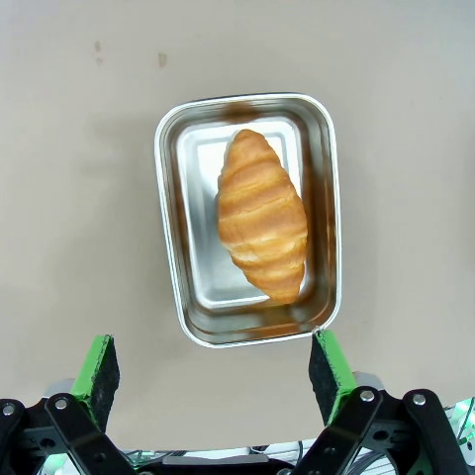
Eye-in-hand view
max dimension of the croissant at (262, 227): 12.5 cm
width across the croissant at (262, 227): 6.5 cm
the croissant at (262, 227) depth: 25.8 cm
